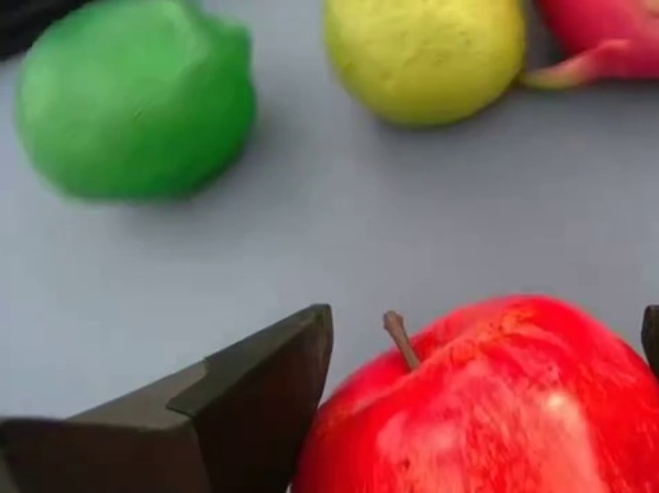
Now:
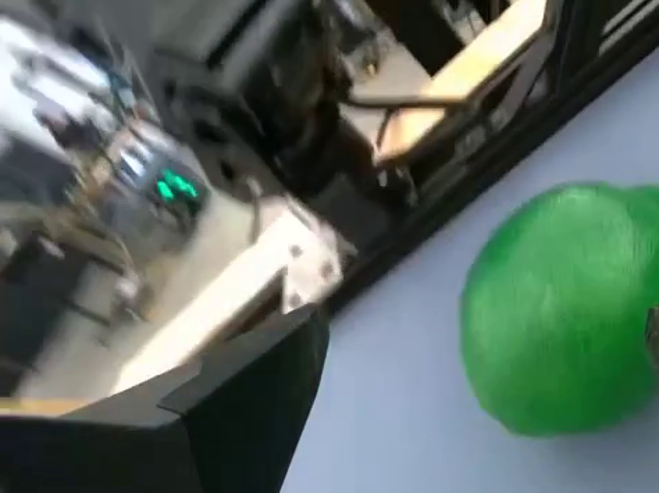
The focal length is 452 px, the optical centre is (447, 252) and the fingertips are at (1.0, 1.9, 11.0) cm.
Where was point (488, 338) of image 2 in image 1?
[40, 106]
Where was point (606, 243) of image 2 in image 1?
[174, 39]
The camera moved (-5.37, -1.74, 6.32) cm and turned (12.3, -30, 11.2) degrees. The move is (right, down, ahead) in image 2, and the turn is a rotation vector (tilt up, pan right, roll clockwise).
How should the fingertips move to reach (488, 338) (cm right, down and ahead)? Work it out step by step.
Match in image 1: (40, 106)
Lens distortion: small
Corrected for the turn = (40, 106) rotated by (-12.3, 30, -11.2) degrees = (349, 271)
Shift in x = 349 - 488 = -139 px
Pixels from centre = 349 - 447 = -98 px
Depth = (focal length * move right - pixels from centre * move ahead) / shift = (452 * (-5.37) - (-98) * 6.32) / (-139) = (-2427.24 - (-619.36)) / (-139) = -1807.88 / (-139) = 13.0 cm
Right of the camera = (x - centre x) * depth / focal length = (488 - 447) * 13.0 / 452 = 1.2 cm
Down from the camera = (y - centre y) * depth / focal length = (338 - 252) * 13.0 / 452 = 2.5 cm
From the fingertips = (right, down, depth) - fingertips = (1.2, 2.5, 13.0) - (1.0, 1.9, 11.0) = (0.2, 0.6, 2.0) cm
If I closed now, would that point be between the fingertips? no
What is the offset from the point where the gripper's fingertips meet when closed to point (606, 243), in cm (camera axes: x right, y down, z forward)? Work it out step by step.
Match in image 1: (174, 39)
Lens distortion: small
Corrected for the turn = (174, 39) rotated by (-12.3, 30, -11.2) degrees = (425, 196)
Shift in x = 425 - 606 = -181 px
Pixels from centre = 425 - 447 = -22 px
Depth = (focal length * move right - pixels from centre * move ahead) / shift = (452 * (-5.37) - (-22) * 6.32) / (-181) = (-2427.24 - (-139.04)) / (-181) = -2288.2 / (-181) = 12.6 cm
Right of the camera = (x - centre x) * depth / focal length = (606 - 447) * 12.6 / 452 = 4.4 cm
Down from the camera = (y - centre y) * depth / focal length = (243 - 252) * 12.6 / 452 = -0.3 cm
From the fingertips = (right, down, depth) - fingertips = (4.4, -0.3, 12.6) - (1.0, 1.9, 11.0) = (3.4, -2.2, 1.6) cm
If I closed now, would that point be between the fingertips? no
